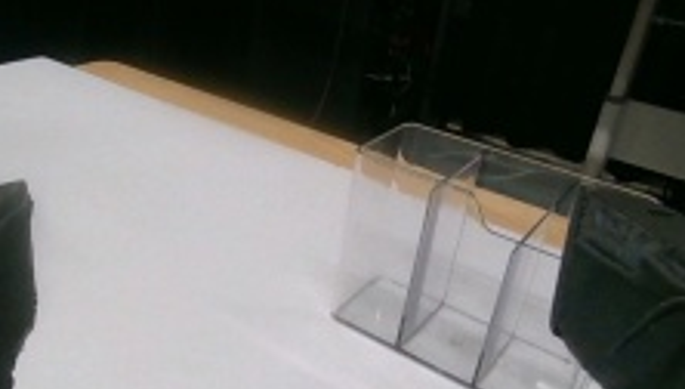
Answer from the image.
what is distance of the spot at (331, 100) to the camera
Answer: 173.1 centimetres.
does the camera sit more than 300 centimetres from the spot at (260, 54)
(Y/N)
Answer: N.
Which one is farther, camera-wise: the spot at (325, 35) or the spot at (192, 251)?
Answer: The spot at (325, 35).
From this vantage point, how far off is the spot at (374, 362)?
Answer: 35.3 centimetres.
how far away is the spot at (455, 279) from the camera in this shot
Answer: 32.8 centimetres.
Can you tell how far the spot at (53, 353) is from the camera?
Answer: 31.6 centimetres.
